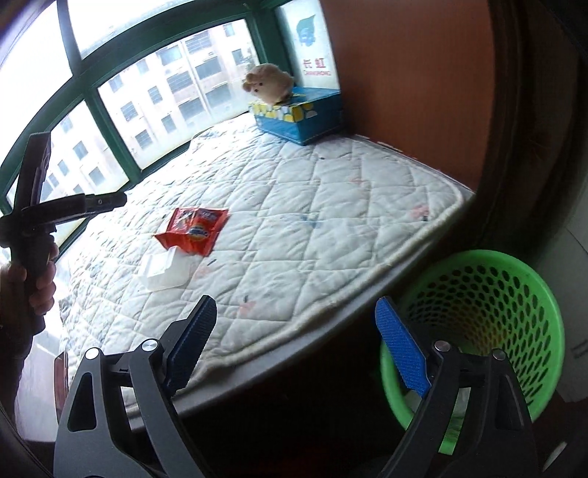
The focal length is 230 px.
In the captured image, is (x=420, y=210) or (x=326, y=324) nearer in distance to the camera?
(x=326, y=324)

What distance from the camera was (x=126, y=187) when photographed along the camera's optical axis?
0.634 m

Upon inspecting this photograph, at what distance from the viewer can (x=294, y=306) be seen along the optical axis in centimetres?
21.3

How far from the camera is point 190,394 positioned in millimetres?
175

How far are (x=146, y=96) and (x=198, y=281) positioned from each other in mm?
705

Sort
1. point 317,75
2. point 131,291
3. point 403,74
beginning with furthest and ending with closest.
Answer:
point 317,75 > point 131,291 > point 403,74

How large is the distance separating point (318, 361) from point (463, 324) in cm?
31.7

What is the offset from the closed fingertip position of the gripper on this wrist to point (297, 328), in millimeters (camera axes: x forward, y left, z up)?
(71, -1, -48)

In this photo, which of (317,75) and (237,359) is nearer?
(237,359)

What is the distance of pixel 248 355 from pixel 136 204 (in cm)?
54.2

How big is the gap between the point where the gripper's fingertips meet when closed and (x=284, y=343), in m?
0.094

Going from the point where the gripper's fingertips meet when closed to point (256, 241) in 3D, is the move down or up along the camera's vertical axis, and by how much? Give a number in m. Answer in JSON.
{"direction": "up", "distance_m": 0.031}

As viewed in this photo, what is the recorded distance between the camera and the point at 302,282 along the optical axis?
229 mm

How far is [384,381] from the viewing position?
0.608 feet

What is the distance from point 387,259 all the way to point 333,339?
0.099 metres

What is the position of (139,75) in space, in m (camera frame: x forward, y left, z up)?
(0.468, 0.519, 0.538)

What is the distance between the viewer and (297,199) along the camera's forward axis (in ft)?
1.060

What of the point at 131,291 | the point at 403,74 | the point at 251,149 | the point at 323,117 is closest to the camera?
the point at 403,74

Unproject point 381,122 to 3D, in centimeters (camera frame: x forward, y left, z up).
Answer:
(34.4, -15.1, 20.3)

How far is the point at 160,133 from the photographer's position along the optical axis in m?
0.635

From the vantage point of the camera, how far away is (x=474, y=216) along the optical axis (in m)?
0.280

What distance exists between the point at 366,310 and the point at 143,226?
18.28 inches

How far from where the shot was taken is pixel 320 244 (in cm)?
25.9

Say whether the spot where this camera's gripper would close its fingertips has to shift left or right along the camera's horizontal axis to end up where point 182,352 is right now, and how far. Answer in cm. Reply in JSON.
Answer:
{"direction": "left", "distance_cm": 4.4}

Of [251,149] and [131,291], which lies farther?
[251,149]

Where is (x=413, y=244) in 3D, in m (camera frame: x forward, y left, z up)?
(0.223, -0.128, -0.008)

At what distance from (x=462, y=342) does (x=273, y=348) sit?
0.409m
